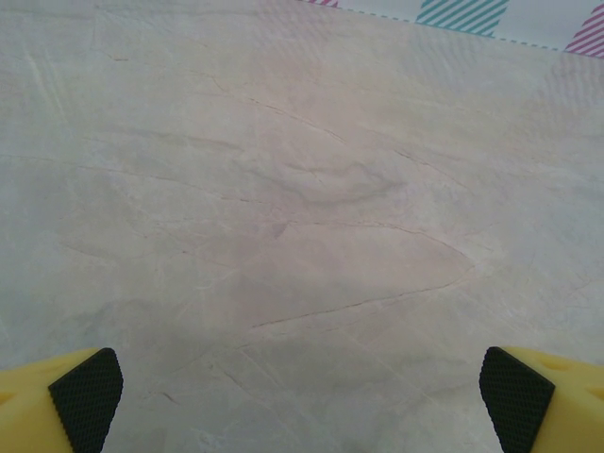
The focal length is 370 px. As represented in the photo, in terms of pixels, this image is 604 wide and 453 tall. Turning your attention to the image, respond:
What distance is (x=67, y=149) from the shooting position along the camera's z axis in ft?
0.65

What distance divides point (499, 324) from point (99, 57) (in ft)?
0.96

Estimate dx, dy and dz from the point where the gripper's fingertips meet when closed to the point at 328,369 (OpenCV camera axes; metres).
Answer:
(0.012, 0.022, 0.055)

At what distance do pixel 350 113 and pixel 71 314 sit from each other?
202 mm

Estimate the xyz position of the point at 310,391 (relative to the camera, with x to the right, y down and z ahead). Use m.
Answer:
(0.005, 0.063, 0.142)

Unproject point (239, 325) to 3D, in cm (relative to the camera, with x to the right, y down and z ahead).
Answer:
(-2.4, 4.0, 15.4)

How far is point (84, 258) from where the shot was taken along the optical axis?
16.1 cm

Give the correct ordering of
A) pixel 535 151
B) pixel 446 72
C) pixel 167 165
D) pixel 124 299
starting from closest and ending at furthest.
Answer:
pixel 124 299 < pixel 167 165 < pixel 535 151 < pixel 446 72

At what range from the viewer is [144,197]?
0.18 metres

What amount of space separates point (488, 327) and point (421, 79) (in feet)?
0.69

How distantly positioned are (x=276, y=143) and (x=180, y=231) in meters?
0.08

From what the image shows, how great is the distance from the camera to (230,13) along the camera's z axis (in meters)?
0.32

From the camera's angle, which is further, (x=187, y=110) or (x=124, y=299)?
(x=187, y=110)

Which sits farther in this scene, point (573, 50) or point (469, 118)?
point (573, 50)

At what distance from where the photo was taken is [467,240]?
0.20 meters

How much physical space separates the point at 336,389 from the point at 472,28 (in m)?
0.39

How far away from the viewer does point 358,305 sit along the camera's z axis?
0.17m

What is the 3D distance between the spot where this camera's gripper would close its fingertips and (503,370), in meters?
0.05

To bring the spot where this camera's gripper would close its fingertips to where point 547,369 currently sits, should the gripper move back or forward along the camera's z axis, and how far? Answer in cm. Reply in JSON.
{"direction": "back", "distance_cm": 1.8}

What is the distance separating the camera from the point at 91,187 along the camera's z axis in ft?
0.60

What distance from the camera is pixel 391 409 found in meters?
0.14

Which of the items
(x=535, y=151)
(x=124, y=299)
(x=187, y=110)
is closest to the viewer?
(x=124, y=299)

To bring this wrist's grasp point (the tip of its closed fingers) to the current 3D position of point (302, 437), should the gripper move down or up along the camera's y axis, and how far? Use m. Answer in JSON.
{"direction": "down", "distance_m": 0.040}

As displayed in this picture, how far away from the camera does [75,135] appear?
0.20 meters

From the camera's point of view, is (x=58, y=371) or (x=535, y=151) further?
(x=535, y=151)

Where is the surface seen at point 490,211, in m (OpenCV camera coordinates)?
(0.115, -0.009, 0.218)

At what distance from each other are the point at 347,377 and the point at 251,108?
0.17 m
